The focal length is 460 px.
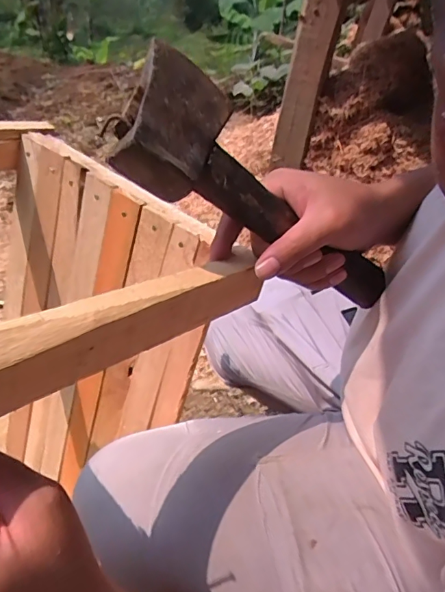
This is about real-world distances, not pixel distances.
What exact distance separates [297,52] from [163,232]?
81.2 centimetres

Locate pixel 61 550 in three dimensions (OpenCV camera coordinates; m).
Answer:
(-0.078, 0.123, 0.219)

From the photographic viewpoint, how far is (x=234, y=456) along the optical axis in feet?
1.194

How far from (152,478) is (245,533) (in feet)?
0.259

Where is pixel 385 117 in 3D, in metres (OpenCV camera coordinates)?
(0.383, -0.420, 1.073)

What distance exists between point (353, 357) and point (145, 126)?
11.36 inches

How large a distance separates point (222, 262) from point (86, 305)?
12.8cm

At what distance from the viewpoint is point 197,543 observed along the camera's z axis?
0.326 m

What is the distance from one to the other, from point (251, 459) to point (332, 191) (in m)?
0.220

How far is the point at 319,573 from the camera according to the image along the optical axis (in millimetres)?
327

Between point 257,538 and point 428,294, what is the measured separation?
0.212 metres

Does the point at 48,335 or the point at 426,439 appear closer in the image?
the point at 48,335

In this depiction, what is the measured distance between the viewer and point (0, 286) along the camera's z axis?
1.634 meters

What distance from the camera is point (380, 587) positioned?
13.25 inches

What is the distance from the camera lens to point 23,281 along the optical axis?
0.548m

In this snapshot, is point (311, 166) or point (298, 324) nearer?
point (298, 324)

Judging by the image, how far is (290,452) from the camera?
38.2 centimetres

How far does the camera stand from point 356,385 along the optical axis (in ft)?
1.367

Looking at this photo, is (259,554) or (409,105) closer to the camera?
(259,554)

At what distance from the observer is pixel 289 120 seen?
44.13 inches

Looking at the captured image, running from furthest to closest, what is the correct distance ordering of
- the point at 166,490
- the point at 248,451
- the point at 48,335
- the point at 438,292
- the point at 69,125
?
the point at 69,125 → the point at 248,451 → the point at 166,490 → the point at 438,292 → the point at 48,335

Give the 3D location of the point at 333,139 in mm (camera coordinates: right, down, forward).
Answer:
(274, -387, 1122)

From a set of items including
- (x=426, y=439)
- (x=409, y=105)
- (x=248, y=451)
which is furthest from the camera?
(x=409, y=105)
